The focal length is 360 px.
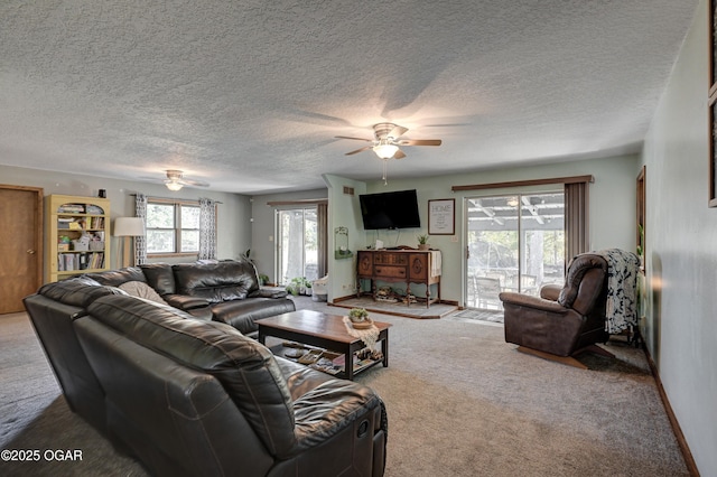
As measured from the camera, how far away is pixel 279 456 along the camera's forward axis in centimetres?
126

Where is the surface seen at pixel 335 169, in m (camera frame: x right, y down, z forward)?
(-0.38, -1.14, 6.03)

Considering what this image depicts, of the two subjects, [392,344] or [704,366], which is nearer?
[704,366]

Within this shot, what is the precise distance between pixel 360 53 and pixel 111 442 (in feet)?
8.91

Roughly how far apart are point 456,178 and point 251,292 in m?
3.91

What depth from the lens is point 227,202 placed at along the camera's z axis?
8.91 metres

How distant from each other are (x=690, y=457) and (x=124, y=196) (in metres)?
8.29

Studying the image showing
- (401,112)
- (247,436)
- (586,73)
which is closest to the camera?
(247,436)

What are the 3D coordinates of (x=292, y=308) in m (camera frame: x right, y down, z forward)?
(-0.81, 0.86, 4.50)

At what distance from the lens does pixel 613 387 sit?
297 centimetres

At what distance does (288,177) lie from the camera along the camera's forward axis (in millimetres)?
6719

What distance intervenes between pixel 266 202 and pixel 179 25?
7405 mm

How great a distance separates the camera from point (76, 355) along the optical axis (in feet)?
6.49

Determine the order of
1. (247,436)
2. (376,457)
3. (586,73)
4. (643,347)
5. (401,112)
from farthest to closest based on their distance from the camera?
(643,347) → (401,112) → (586,73) → (376,457) → (247,436)

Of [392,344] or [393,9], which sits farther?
[392,344]

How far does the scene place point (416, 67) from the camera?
235 centimetres

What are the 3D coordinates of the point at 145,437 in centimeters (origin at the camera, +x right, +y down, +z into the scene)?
(-91, 85, 155)

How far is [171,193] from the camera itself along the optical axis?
7.75 metres

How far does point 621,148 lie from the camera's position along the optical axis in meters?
4.56

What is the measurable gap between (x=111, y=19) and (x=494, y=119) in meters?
2.97

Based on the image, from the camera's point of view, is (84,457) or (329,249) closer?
(84,457)

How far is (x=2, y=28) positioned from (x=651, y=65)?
3793 mm

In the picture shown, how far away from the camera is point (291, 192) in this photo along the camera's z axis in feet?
28.5
